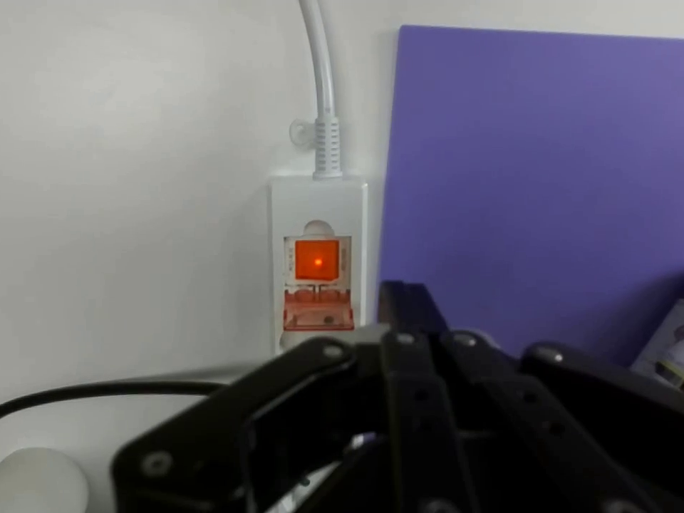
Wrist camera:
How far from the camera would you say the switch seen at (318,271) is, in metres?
0.255

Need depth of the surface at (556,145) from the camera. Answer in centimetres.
29.0

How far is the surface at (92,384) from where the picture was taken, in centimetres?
30.1

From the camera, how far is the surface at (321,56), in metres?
0.263

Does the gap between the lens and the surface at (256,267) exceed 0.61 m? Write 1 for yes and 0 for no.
0

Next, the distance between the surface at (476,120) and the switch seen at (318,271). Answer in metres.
0.119

